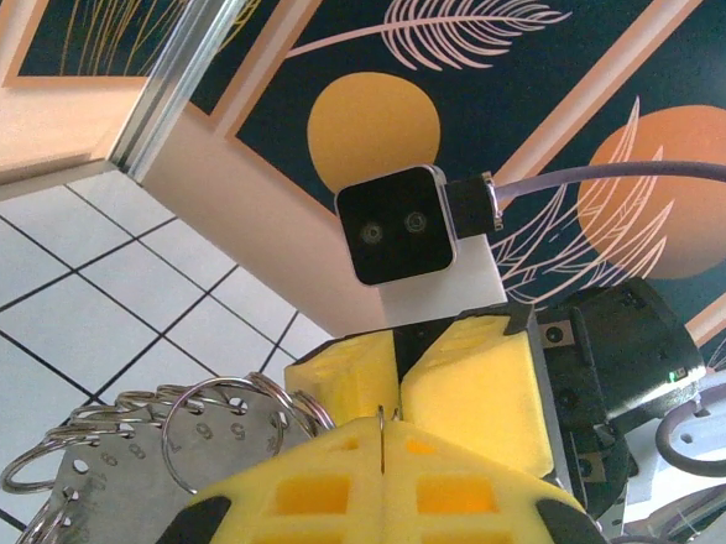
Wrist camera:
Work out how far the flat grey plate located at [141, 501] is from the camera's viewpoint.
about 12.3 centimeters
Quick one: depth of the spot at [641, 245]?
about 65.1 centimeters
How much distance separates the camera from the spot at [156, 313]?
about 49.0 centimeters
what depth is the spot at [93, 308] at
about 44.6 centimeters
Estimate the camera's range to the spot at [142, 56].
about 57.9 centimeters
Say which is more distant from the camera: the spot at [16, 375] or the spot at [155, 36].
the spot at [155, 36]
